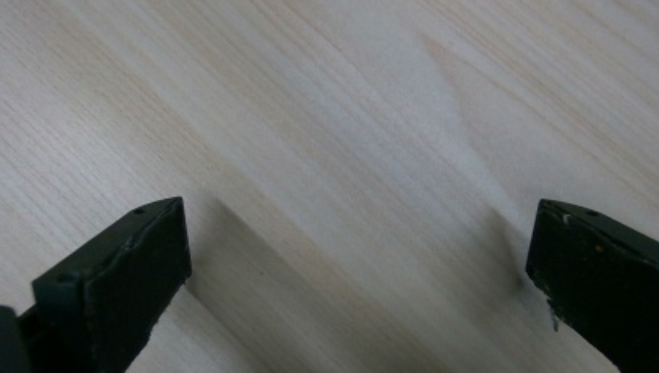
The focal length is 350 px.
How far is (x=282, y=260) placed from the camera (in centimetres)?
10.3

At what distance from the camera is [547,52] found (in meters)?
0.113

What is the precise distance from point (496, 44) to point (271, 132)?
7.8 centimetres

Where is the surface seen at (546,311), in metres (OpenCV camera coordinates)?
(0.064, 0.037, 0.103)

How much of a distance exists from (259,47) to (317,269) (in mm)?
72

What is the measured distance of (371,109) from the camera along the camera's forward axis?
0.359 feet

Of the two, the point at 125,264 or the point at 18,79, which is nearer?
the point at 125,264

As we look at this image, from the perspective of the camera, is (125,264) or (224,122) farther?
(224,122)

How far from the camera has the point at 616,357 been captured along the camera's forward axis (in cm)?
6.5

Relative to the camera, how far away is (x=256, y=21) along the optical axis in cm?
11.3

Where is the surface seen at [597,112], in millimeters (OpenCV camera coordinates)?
(85, -23, 111)

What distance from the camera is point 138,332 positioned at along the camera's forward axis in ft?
0.218

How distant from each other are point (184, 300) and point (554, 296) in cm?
9.7

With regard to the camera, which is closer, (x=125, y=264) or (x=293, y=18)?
(x=125, y=264)

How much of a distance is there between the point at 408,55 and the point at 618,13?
0.071m

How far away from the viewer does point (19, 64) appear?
0.359 feet

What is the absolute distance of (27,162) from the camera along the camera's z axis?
10.6 cm

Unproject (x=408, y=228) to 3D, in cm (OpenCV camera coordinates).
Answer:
(2.4, 1.3, 10.5)

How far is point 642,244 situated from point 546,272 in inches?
0.85

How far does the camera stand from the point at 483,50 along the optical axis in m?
0.113

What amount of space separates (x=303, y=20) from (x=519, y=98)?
7.4 cm
